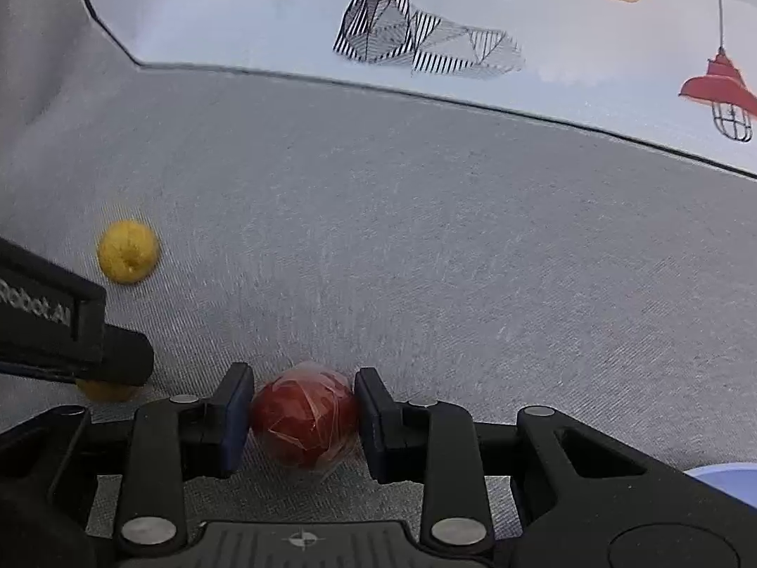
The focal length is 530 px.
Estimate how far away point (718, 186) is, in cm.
22.8
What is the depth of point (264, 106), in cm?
30.0
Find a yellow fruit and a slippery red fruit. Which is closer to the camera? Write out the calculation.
Yellow fruit: at (127, 245), depth ≈ 21.2 cm
Slippery red fruit: at (303, 417), depth ≈ 12.4 cm
Comparison: 12.4 < 21.2
Answer: slippery red fruit
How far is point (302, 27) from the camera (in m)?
0.349
